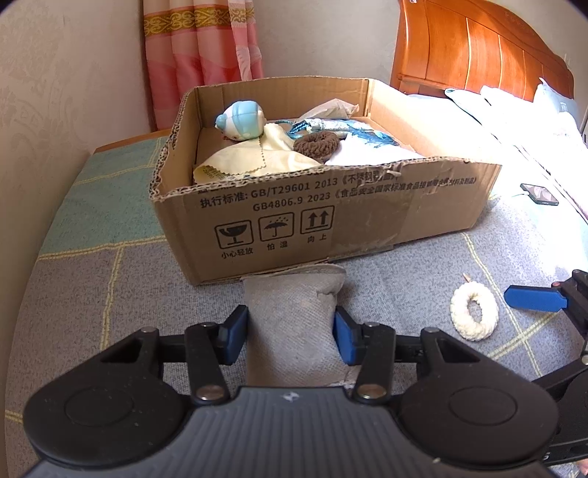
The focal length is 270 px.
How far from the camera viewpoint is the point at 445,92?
939 millimetres

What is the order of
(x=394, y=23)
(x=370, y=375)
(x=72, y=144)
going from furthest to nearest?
(x=394, y=23), (x=72, y=144), (x=370, y=375)

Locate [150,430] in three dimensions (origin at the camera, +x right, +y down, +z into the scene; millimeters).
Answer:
(-30, 39, 43)

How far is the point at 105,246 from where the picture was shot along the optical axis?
0.20 meters

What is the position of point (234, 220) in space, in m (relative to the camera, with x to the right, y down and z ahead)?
(-0.030, -0.014, 0.143)

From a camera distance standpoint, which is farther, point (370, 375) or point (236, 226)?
point (236, 226)

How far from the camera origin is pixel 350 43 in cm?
92.0

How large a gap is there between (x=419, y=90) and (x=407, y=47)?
0.657ft

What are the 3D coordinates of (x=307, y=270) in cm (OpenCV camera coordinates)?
(1.0, 1.4, 17.0)

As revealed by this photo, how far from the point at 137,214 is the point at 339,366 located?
21.7 cm

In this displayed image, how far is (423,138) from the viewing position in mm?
261

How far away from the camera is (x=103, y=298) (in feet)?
0.55

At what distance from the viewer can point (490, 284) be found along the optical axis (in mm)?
185

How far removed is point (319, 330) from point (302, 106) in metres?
0.32

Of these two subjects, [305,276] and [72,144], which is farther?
[72,144]

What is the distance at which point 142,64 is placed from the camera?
20.41 inches

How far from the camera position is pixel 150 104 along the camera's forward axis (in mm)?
627

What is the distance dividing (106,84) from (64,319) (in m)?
0.45

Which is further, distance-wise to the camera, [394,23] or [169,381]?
[394,23]

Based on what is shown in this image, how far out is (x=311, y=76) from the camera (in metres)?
0.31

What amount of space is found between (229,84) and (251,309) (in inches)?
11.32

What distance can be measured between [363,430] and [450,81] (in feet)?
4.43

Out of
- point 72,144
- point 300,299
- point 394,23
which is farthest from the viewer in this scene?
point 394,23
